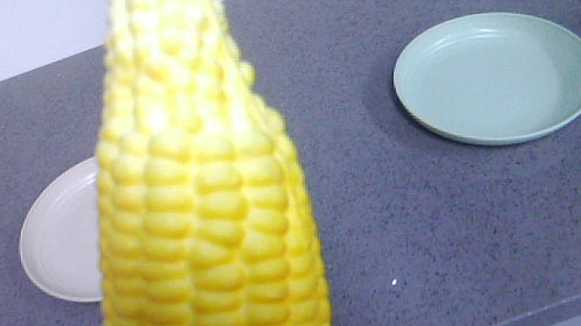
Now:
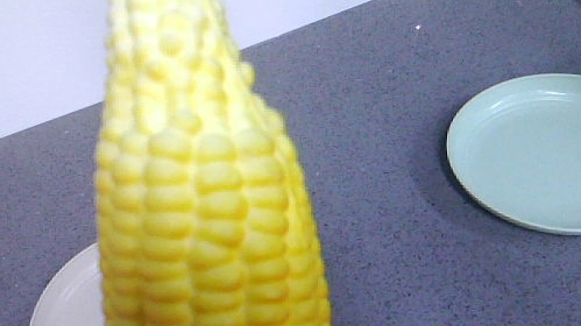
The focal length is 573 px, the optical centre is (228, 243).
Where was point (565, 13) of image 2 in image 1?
out of view
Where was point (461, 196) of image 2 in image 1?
[406, 119]
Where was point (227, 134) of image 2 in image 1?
moved
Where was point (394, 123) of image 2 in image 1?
[352, 61]
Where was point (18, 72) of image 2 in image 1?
[14, 18]
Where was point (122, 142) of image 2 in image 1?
moved
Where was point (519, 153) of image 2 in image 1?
[459, 81]
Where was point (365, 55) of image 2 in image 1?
[330, 4]
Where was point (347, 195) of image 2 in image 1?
[307, 121]
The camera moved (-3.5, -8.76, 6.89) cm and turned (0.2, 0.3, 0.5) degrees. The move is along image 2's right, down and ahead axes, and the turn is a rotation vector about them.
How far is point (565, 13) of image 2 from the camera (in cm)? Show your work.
Same point in image 1: out of view, so can't triangulate
Estimated depth: about 65.8 cm
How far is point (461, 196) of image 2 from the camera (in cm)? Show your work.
Same point in image 1: (406, 119)
Lens distortion: small
Corrected for the turn = (406, 119) rotated by (-0.2, -0.3, -0.5) degrees = (402, 120)
Parallax in y = 120 - 196 = -76 px
Pixels from centre = 120 - 243 = -123 px
Depth = (focal length * move down - pixels from centre * move ahead) / parallax = (573 * (-8.76) - (-123) * 6.89) / (-76) = (-5019.48 - (-847.47)) / (-76) = -4172.01 / (-76) = 54.9 cm
